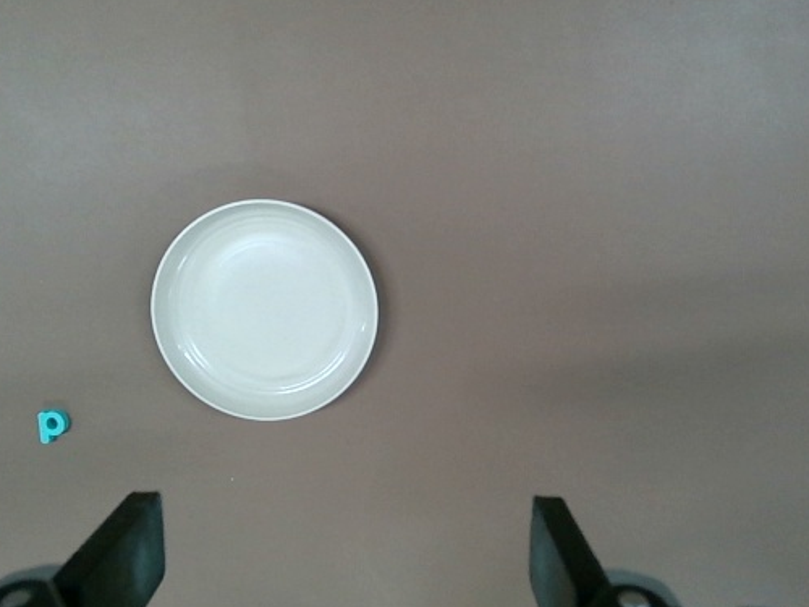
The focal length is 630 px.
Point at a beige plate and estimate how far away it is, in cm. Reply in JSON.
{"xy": [264, 308], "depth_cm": 56.7}
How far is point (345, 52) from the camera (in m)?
0.537
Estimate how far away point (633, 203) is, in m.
0.558
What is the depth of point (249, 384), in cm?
57.6
